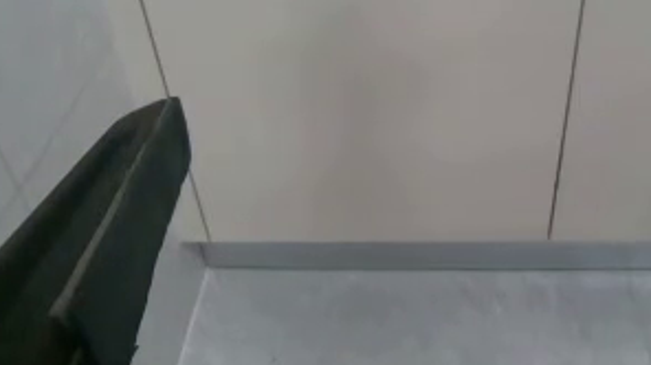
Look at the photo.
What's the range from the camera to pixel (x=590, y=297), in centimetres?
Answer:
About 89.1 cm.
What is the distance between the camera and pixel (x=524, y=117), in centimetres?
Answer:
Pixel (x=524, y=117) sits about 70.9 cm away.
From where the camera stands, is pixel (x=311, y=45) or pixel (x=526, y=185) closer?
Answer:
Looks like pixel (x=311, y=45).
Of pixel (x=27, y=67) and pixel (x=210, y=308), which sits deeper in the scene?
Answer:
Looks like pixel (x=210, y=308).
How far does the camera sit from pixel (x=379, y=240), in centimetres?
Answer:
84.4 cm or so.
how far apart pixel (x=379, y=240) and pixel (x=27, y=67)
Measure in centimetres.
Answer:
43.3 cm or so.
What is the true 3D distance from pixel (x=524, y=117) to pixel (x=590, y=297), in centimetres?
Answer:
Best guess: 31.2 cm.
